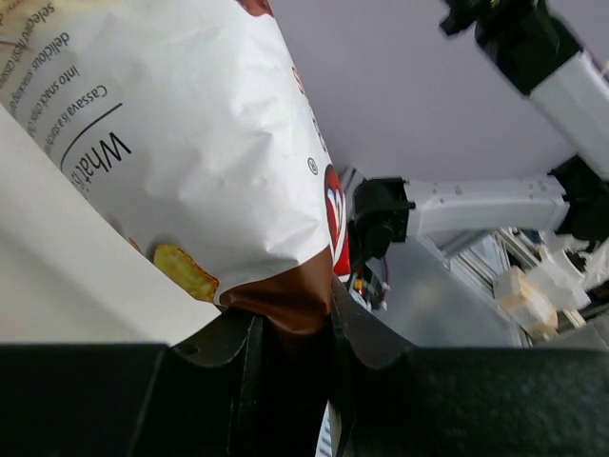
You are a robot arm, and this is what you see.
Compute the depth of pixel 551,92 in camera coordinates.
Around 35.0 cm.

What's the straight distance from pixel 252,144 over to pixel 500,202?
Around 43.8 cm.

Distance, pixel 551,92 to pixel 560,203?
Around 15.2 cm.

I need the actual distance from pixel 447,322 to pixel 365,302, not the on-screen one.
Around 21.5 cm.

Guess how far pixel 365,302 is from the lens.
Around 55.8 cm.

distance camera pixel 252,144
Around 9.7 cm.

